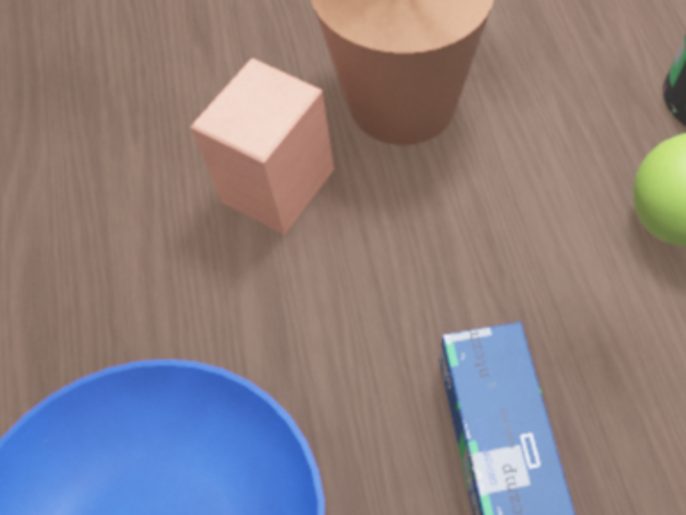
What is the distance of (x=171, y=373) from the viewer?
0.376 meters

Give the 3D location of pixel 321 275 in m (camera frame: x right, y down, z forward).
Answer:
(-0.011, 0.012, 0.433)

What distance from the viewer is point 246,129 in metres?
0.397

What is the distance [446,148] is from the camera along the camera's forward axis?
475mm

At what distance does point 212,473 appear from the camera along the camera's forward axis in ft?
1.222

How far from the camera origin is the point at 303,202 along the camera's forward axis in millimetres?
452

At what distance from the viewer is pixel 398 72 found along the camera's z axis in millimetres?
405

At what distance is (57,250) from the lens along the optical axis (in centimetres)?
45.7

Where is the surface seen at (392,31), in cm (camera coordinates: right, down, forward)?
(3.0, -12.4, 39.7)

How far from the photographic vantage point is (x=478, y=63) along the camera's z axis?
1.680ft

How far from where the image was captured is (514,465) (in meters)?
0.324

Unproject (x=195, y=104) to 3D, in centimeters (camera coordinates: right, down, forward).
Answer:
(-9.9, -10.4, 50.9)
